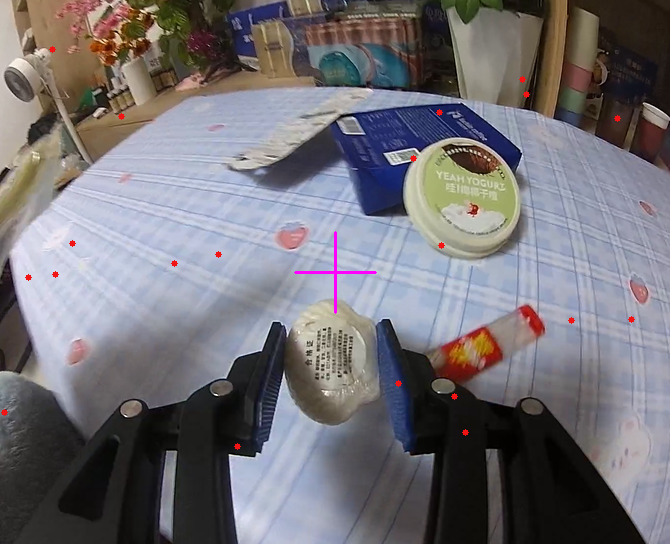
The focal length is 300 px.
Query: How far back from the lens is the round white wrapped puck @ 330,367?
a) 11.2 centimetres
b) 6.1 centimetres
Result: a)
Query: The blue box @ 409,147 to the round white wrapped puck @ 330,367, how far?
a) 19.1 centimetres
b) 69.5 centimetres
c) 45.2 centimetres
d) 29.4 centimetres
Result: a)
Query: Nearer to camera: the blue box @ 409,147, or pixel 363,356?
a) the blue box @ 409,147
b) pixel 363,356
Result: b)
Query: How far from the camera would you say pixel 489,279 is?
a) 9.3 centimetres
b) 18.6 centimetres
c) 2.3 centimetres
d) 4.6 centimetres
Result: b)
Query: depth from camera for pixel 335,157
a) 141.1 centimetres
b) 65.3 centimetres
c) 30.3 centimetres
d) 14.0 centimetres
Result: c)
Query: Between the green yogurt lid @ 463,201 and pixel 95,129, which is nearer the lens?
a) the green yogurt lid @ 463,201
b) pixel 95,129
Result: a)
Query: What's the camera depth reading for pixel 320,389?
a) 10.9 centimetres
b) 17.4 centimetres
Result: a)
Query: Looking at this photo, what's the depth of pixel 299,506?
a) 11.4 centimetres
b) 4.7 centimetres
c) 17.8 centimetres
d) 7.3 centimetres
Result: a)
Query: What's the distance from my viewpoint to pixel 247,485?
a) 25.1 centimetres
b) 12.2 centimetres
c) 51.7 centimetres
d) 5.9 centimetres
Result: b)
